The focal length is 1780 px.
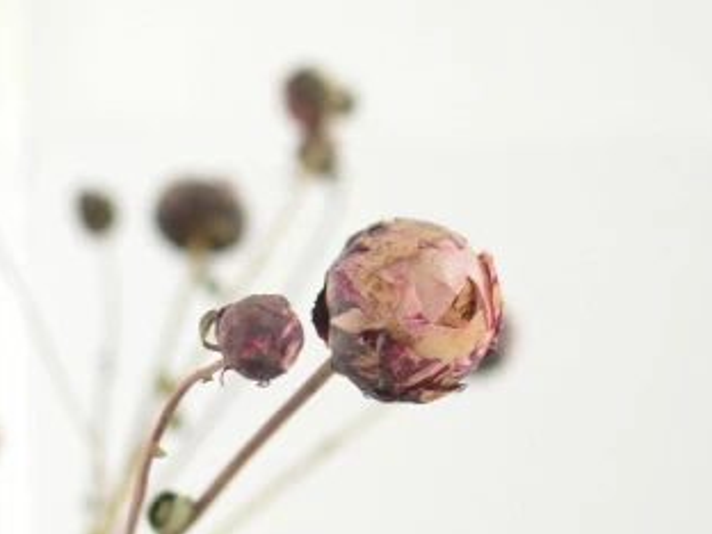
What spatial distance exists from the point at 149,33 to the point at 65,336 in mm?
251

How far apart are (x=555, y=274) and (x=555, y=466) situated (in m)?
0.14

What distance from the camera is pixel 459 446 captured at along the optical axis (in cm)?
133

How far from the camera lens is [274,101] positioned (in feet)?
4.61

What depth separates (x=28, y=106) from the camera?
141cm

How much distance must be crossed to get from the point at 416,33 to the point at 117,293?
307mm

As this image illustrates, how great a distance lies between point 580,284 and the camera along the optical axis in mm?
1343

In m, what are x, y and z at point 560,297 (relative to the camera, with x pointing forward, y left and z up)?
(1.34, -0.15, -0.02)

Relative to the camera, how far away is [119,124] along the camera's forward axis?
1.41 m

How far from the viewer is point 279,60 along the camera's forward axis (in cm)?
142

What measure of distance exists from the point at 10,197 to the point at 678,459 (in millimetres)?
543

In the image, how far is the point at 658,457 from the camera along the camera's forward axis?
1.31 m

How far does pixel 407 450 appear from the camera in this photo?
1339 mm

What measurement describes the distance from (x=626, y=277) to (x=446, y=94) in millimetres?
197

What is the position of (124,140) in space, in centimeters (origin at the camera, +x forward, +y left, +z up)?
(141, 18, 10)

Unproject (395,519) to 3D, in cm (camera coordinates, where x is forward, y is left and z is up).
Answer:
(133, -3, -19)

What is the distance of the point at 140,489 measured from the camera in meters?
0.60

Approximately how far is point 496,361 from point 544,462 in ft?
1.89
